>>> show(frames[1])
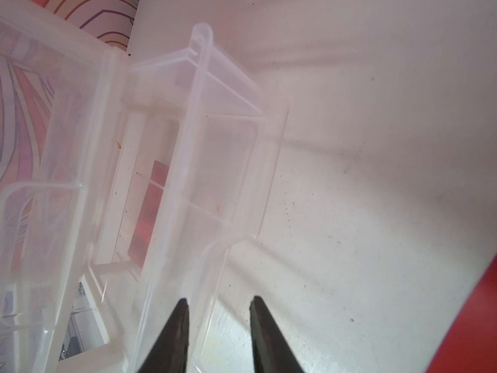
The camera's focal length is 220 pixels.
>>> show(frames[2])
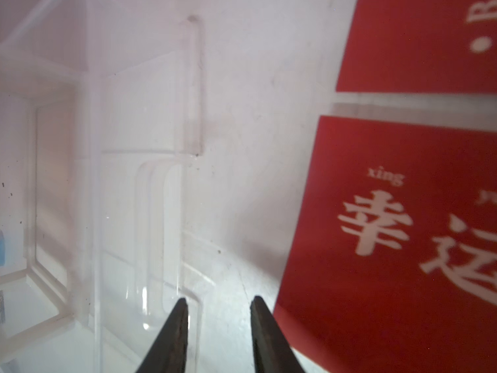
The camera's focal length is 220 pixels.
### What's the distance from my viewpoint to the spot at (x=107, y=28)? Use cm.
16.9

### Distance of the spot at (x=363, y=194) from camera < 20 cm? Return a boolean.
true

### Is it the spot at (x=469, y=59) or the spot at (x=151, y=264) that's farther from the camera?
spot at (x=151, y=264)

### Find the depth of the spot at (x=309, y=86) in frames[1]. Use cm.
20.0

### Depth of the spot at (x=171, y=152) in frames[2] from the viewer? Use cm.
13.9

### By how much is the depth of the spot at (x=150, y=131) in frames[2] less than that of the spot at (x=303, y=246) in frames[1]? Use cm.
3.8

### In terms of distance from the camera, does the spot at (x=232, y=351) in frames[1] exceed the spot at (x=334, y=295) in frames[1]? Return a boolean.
true

